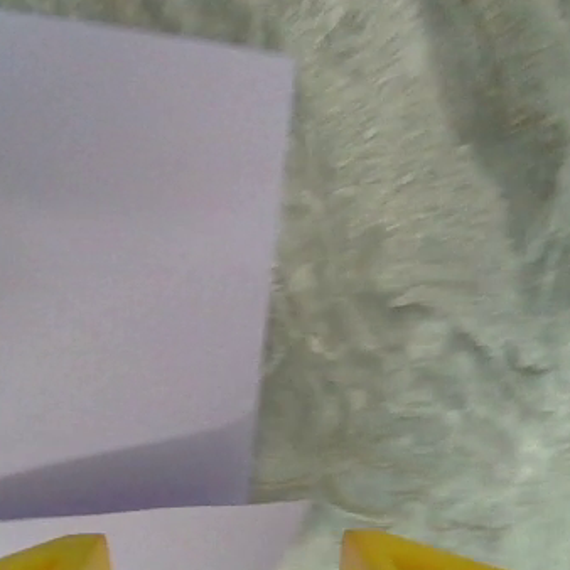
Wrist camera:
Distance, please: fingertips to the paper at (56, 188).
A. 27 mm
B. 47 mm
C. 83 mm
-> C
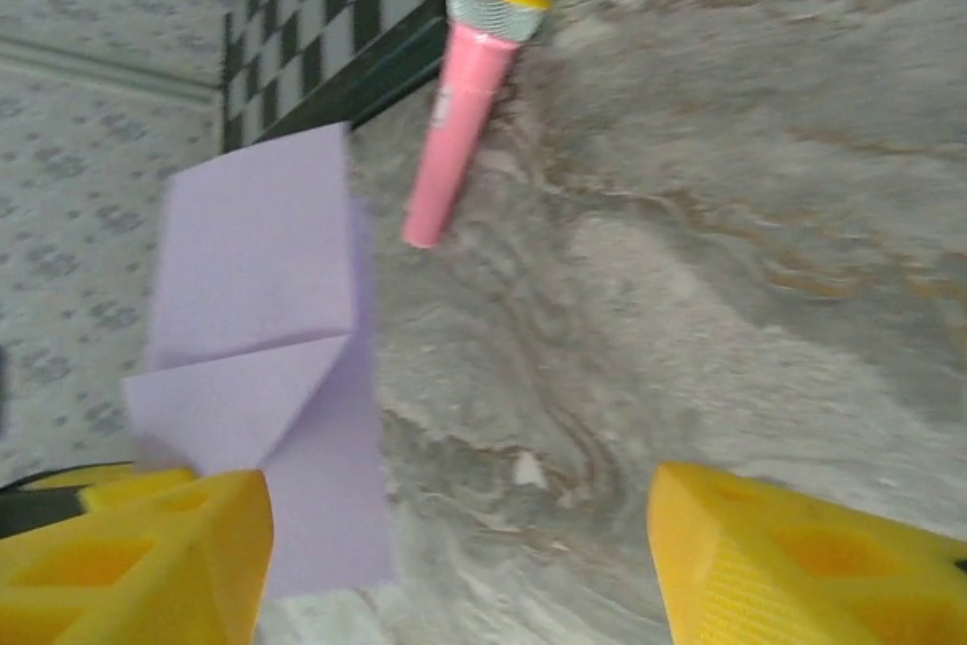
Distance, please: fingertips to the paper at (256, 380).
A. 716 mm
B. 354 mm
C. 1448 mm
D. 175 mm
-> D
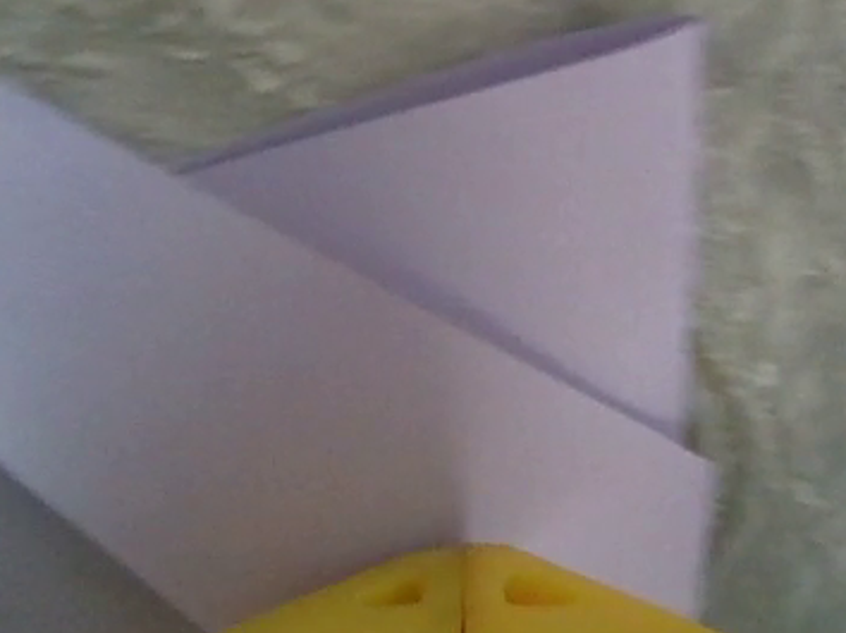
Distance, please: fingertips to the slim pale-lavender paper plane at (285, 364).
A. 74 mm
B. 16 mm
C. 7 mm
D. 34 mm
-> D
